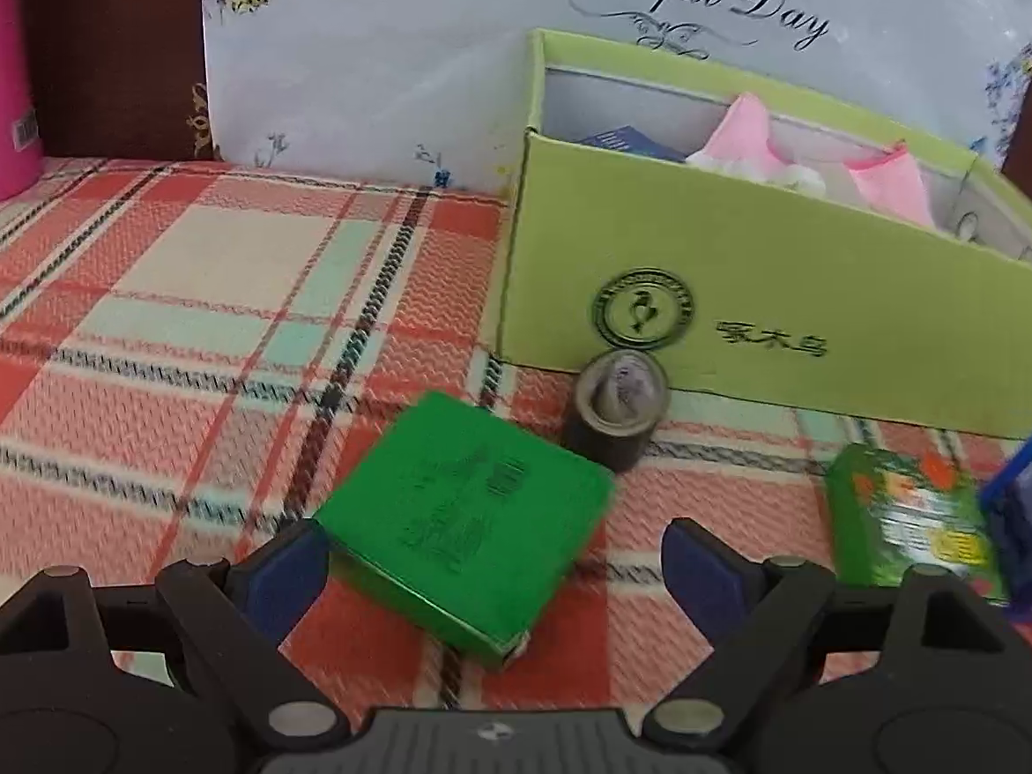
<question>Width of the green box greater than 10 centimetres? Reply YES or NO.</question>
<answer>NO.</answer>
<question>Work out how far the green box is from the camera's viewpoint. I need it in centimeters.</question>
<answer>It's about 16.5 centimetres away.</answer>
